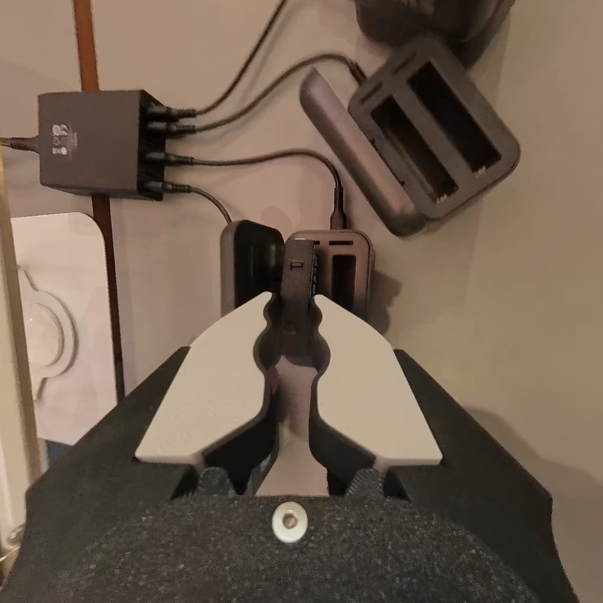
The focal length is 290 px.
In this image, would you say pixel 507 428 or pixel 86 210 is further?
pixel 86 210

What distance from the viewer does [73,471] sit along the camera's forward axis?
5.6 cm

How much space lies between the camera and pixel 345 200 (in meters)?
0.202

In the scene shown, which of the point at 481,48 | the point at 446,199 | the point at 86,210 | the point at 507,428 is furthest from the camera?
the point at 86,210

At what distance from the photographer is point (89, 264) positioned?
0.861 ft

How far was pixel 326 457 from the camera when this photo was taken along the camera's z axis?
7.1 centimetres

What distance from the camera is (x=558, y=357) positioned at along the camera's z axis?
17.5 centimetres

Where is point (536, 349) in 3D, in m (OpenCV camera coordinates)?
(0.140, 0.030, 0.178)

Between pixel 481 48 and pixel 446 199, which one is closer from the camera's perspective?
pixel 446 199

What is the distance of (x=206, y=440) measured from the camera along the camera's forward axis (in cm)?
6.3

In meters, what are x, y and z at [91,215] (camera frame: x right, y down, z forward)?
(-0.189, -0.076, 0.263)

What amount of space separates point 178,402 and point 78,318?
268 millimetres

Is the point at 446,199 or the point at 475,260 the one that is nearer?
the point at 446,199

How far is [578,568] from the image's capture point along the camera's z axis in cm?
17.6

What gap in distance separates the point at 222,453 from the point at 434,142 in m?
0.154

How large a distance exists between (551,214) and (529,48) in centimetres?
8.8

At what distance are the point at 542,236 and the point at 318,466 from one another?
8.32 inches

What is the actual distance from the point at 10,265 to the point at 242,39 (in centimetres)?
20.9

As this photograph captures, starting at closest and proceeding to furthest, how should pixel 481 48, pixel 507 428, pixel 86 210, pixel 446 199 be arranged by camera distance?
1. pixel 446 199
2. pixel 481 48
3. pixel 507 428
4. pixel 86 210

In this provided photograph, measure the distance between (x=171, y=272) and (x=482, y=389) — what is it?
245 mm

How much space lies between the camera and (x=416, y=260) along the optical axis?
19.3 centimetres

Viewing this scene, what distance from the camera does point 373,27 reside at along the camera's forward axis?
17.7 cm

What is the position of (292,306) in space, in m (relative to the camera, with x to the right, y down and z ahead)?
(-0.005, 0.003, 0.143)
